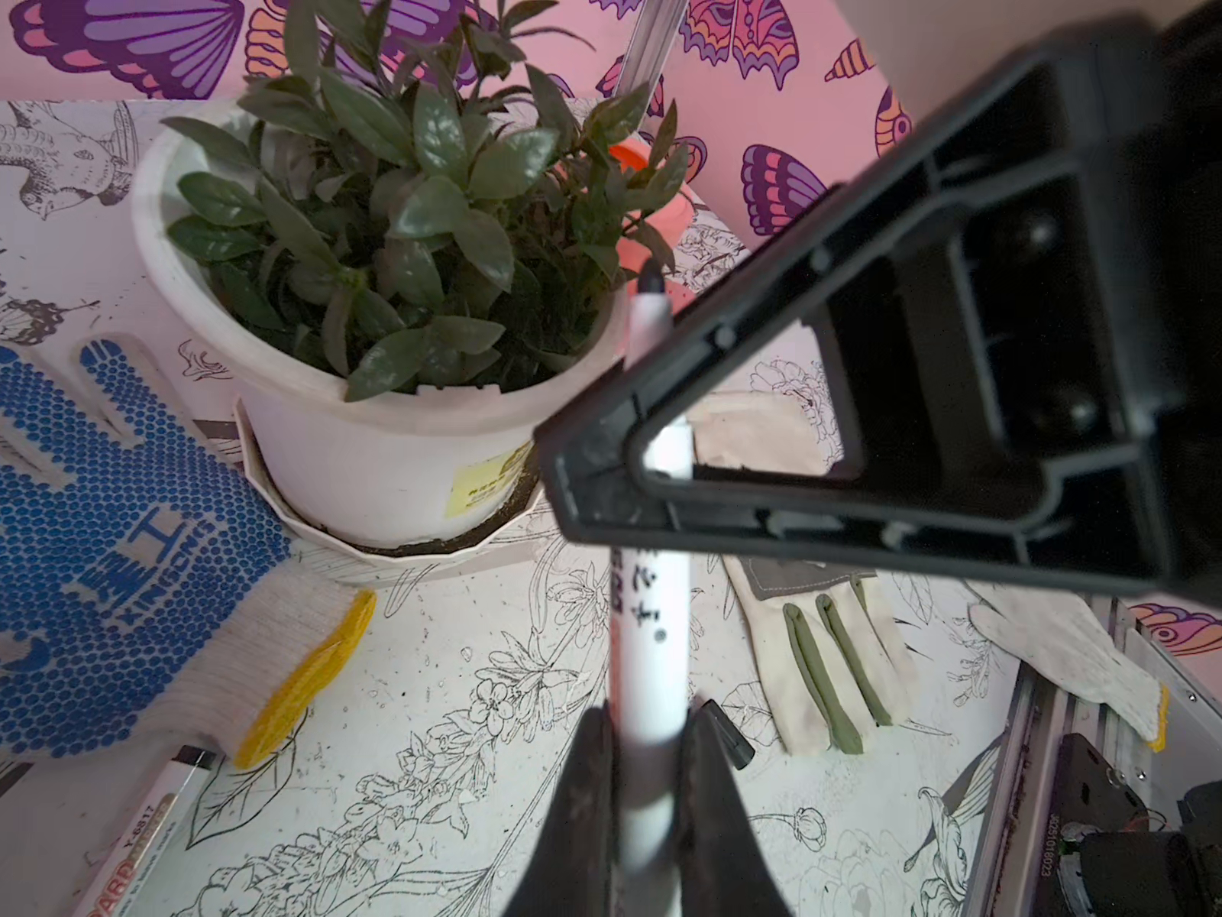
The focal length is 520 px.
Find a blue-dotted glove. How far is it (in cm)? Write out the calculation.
Position in the image: (83, 539)
Opposite edges: (157, 362), (157, 737)
Span in the image = 737 - 362 = 375 px
True span: about 16.9 cm
Depth = focal length * true span / span in the image = 520 * 16.9 / 375 = 23.4 cm
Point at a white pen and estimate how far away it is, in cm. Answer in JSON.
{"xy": [651, 635], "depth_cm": 8.1}
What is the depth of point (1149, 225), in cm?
6.3
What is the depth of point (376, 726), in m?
0.23
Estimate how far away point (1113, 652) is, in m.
0.47
